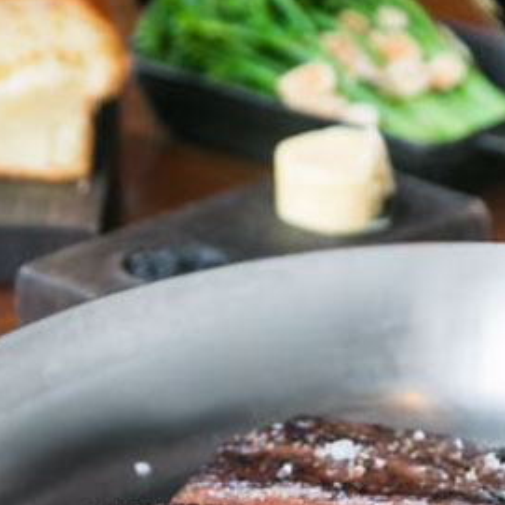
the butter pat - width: 4.9 cm
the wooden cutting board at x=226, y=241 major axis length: 19.5 cm
